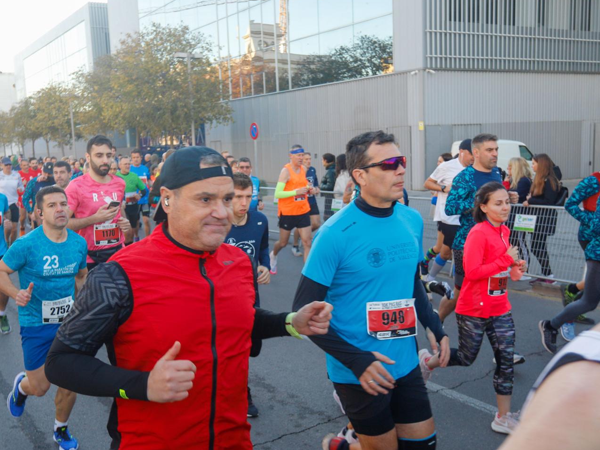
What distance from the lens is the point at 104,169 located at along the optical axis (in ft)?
22.5

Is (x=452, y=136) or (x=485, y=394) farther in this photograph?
(x=452, y=136)

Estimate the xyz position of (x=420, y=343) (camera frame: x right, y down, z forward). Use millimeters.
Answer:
(1255, 1240, 6962)

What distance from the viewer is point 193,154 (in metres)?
2.37

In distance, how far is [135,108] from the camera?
107ft

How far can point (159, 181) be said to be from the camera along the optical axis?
244 centimetres

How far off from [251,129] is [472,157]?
15.5 metres

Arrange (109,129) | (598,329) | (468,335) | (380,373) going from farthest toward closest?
(109,129), (468,335), (380,373), (598,329)

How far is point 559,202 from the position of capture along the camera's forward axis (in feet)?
32.3

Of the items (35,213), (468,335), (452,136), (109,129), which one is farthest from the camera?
(109,129)

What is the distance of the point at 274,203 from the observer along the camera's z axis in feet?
73.9

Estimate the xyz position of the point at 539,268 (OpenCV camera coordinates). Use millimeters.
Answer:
(3465, 634, 9758)

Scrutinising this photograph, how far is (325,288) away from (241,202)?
8.39ft

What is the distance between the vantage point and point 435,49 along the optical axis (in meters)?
24.7

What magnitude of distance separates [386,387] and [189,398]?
41.6 inches

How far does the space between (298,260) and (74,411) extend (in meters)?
7.44

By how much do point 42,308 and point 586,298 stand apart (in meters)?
4.69

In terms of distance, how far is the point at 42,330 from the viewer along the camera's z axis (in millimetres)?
4762

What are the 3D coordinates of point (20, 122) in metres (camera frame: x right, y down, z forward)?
(-23.54, -8.62, 55.72)

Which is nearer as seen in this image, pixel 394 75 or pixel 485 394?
pixel 485 394

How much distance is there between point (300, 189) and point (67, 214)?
4565 millimetres

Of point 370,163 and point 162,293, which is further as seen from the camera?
point 370,163

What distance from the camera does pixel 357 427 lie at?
10.3ft
